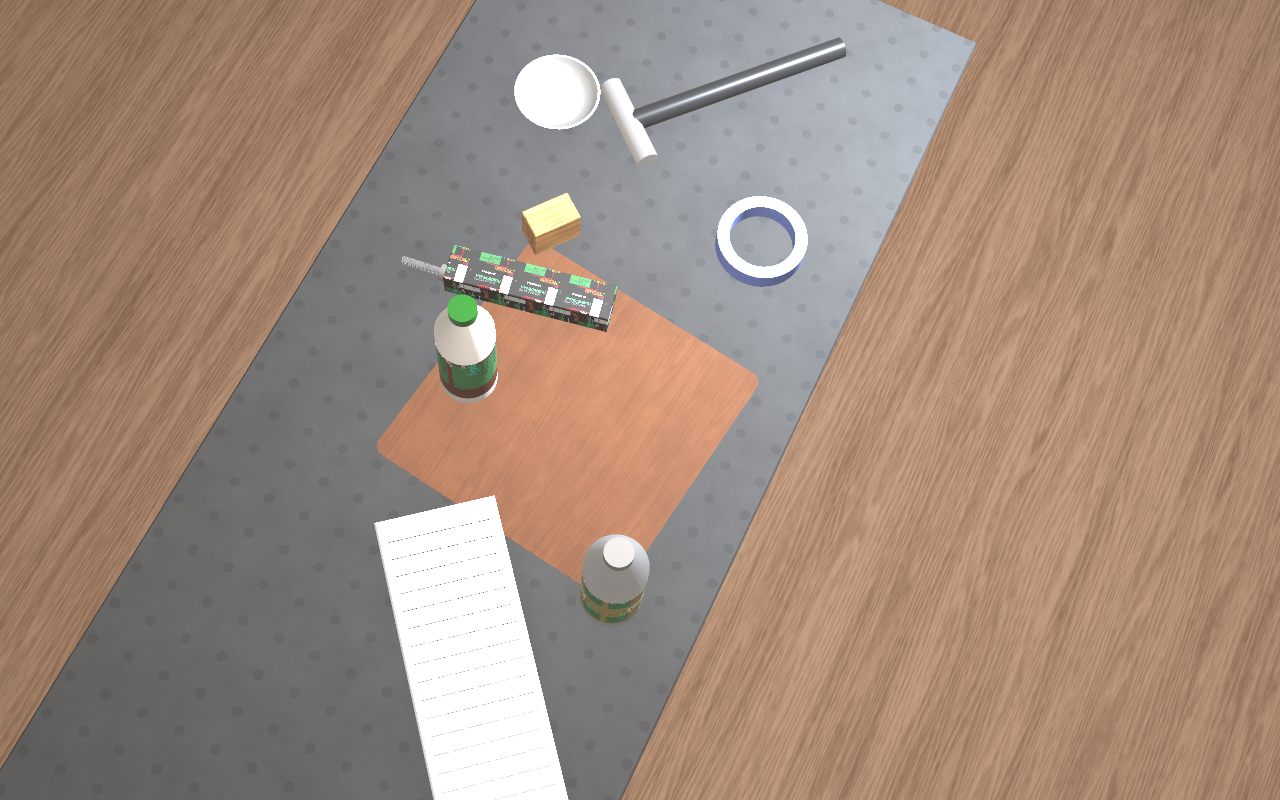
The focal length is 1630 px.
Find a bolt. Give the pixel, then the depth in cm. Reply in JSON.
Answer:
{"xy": [425, 267], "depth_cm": 182.9}

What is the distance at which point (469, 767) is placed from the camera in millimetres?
1636

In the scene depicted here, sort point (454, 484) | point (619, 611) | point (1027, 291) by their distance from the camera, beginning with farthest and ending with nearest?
point (1027, 291) → point (454, 484) → point (619, 611)

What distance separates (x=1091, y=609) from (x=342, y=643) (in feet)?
4.510

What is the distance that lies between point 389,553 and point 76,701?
345 mm

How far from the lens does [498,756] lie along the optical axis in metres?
1.639

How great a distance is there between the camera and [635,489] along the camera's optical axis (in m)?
1.766

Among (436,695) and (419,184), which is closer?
(436,695)

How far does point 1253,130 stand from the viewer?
2.933 metres

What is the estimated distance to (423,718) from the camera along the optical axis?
1.651 meters

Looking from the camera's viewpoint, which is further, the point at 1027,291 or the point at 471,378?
the point at 1027,291

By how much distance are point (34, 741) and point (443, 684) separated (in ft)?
1.347

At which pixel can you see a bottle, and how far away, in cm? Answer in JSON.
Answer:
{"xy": [466, 350], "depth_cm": 166.1}

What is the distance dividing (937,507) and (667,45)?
1009 mm

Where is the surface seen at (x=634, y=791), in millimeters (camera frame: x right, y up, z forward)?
(-8, -589, 2451)

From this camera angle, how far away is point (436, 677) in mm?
1663

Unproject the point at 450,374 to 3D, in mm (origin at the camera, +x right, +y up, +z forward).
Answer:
(-200, 27, 1720)

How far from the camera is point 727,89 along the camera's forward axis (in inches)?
75.76

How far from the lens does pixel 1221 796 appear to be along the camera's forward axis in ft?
8.215
